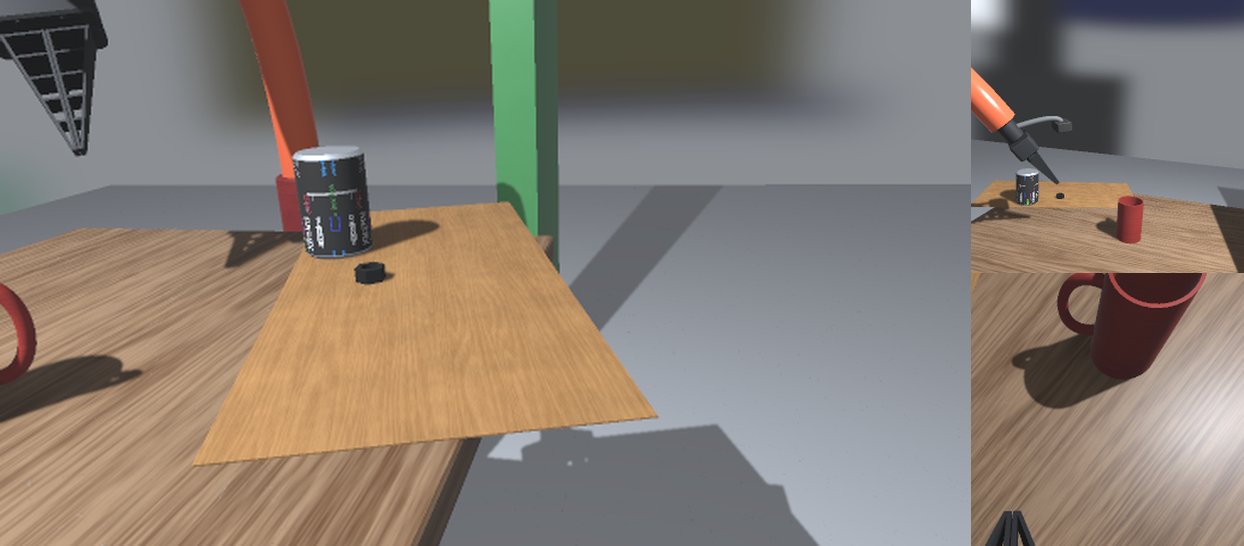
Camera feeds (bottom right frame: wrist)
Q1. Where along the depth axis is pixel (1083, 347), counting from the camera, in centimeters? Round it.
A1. 33

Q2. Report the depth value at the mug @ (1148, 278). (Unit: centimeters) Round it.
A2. 30

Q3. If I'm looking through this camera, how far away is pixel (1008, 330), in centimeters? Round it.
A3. 32

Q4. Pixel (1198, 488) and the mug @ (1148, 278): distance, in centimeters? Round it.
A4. 20

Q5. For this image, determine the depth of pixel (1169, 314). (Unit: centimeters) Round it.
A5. 24

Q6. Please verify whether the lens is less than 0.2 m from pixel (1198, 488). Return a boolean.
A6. False

